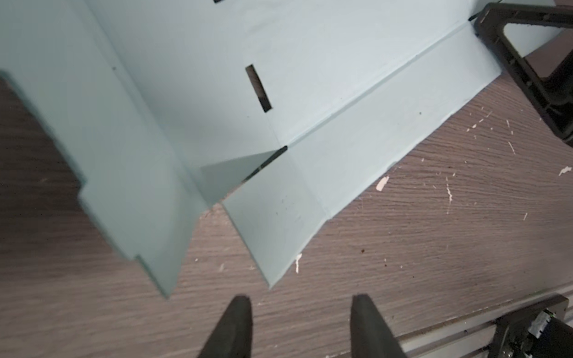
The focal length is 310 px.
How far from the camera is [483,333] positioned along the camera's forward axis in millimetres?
345

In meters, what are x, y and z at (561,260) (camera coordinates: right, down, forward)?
(0.385, 0.105, 0.432)

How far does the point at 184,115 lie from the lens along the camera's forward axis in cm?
11.7

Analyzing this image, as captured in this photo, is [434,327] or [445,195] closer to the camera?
[445,195]

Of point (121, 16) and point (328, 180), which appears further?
point (328, 180)

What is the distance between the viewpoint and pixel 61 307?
123 mm

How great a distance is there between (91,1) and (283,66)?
0.232 ft

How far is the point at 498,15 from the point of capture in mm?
160

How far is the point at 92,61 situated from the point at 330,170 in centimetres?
10.3

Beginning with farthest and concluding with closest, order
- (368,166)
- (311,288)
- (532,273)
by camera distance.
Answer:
(532,273) → (311,288) → (368,166)

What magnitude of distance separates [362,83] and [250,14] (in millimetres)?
65

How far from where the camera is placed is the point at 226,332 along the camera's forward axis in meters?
0.082

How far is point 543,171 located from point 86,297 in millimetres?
407

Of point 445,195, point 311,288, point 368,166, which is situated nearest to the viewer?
point 368,166

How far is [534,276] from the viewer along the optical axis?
1.280 ft

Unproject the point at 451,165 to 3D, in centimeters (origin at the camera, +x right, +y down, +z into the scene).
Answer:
(12.6, -1.1, 23.1)

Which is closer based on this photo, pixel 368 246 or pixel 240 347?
pixel 240 347

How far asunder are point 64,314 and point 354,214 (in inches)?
5.69

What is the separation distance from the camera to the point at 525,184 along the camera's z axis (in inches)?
12.10

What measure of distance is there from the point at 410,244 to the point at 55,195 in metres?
0.213

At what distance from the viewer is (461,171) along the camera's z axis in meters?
0.239

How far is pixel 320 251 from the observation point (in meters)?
0.185

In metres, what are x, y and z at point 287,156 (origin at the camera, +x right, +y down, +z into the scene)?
(0.001, -0.010, 0.140)
